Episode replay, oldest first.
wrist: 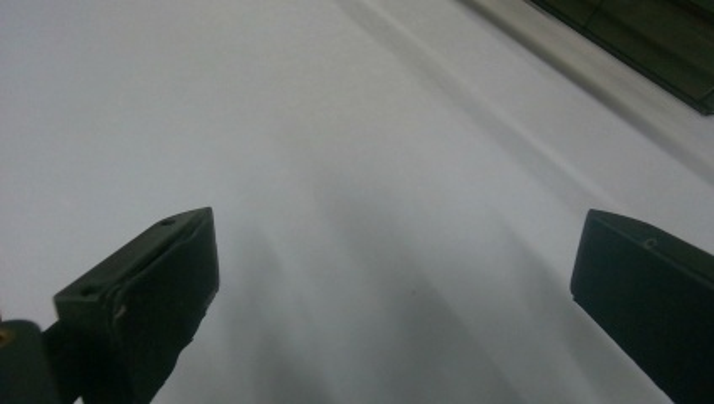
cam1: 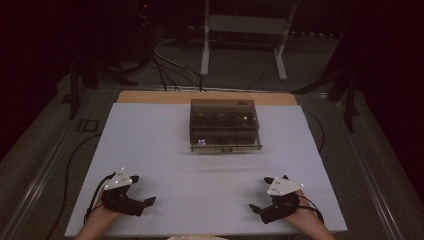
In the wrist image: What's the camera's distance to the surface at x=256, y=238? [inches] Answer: 5.3 in
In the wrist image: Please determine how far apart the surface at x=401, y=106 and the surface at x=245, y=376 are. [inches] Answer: 5.1 in
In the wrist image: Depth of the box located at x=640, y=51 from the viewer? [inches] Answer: 7.8 in
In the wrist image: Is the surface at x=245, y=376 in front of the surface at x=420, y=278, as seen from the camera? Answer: yes
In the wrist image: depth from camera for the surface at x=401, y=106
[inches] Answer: 6.9 in
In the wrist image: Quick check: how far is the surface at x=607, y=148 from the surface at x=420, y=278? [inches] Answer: 4.6 in
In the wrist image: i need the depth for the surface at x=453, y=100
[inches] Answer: 7.1 in
